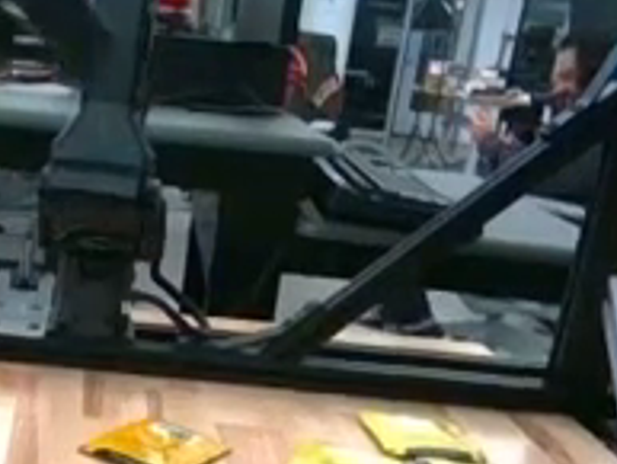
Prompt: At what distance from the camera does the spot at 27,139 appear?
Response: 32.2 inches.

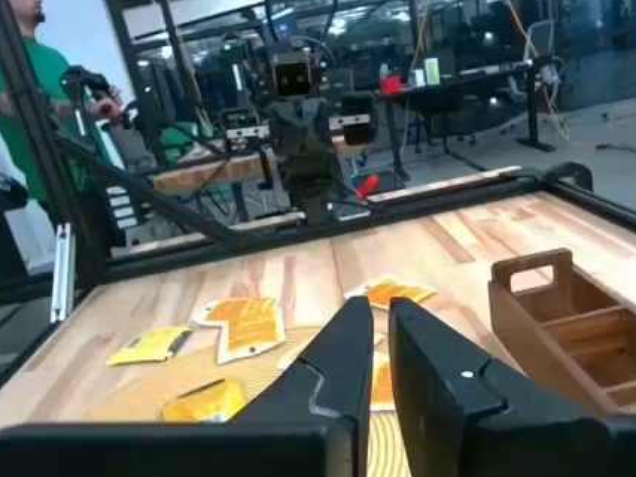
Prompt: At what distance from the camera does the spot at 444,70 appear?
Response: 174.6 inches.

